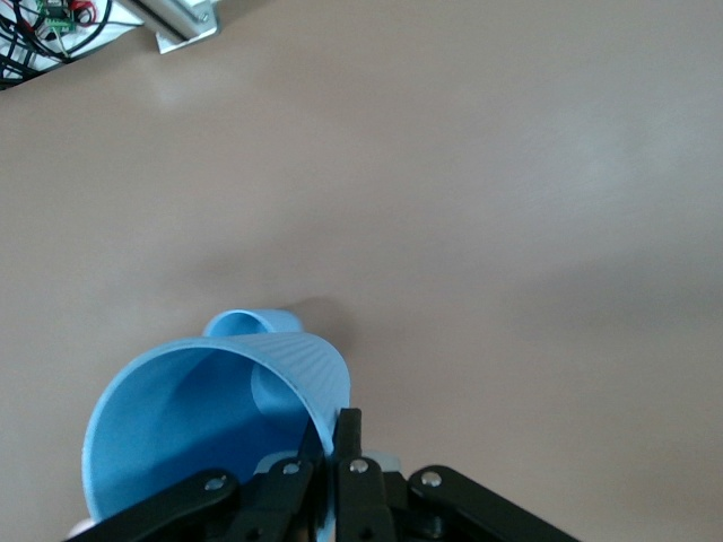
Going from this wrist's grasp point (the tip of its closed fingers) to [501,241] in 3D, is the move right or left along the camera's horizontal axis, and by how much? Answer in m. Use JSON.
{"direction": "right", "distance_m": 0.162}

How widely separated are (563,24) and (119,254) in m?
0.598

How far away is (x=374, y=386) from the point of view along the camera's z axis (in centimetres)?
52.2

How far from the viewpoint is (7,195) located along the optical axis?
61.4 cm

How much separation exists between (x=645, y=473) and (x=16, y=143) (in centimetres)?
89.4

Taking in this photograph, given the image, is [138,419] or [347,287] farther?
[347,287]

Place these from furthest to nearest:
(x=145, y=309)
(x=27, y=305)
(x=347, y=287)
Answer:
(x=27, y=305) > (x=145, y=309) > (x=347, y=287)

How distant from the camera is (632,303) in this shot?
460 mm

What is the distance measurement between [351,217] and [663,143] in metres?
0.337

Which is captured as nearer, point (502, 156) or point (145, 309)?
point (502, 156)

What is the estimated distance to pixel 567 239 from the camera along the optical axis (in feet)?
1.541

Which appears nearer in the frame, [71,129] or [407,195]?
[407,195]

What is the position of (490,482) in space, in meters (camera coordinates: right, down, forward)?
(0.145, 0.241, 0.499)

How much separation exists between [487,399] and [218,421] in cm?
37.2

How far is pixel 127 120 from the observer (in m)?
0.564

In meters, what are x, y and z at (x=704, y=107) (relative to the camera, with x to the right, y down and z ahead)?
(0.342, -0.166, 0.436)

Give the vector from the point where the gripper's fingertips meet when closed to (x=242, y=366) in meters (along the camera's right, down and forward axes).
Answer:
(-0.050, -0.013, 0.053)

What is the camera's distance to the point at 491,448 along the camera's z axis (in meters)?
0.498

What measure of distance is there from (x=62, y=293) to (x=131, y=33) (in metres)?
0.359

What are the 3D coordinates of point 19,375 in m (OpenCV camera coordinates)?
(-0.497, 0.148, 0.624)

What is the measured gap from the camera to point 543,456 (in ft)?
1.599

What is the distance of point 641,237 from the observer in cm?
45.5

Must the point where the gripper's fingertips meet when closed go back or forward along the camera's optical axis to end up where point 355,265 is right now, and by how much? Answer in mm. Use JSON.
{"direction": "forward", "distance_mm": 355}

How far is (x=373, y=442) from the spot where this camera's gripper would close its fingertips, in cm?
39.0

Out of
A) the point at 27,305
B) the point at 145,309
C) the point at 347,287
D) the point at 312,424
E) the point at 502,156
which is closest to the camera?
the point at 312,424

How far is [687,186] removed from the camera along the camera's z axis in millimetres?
443

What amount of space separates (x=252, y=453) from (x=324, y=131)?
1.322 ft
